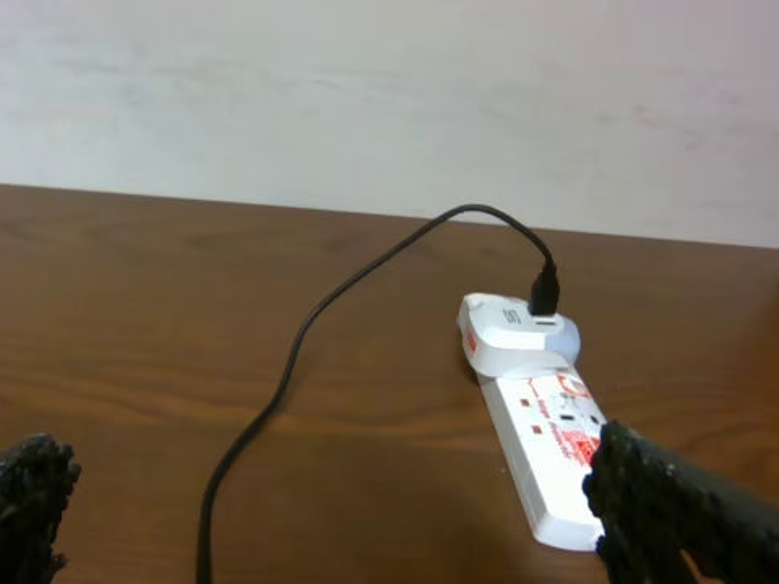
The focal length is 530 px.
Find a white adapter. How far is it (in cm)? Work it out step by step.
Pixel: (521, 347)
Opposite edges: (506, 297), (590, 548)
Apparent size = sqrt((590 - 506)**2 + (548 - 297)**2) = 265 px
Actual size ~ 15.5 cm
Depth = focal length * actual size / apparent size = 530 * 15.5 / 265 = 31.0 cm
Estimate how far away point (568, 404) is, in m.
0.31
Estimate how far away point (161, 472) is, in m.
0.29
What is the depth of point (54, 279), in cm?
45.0
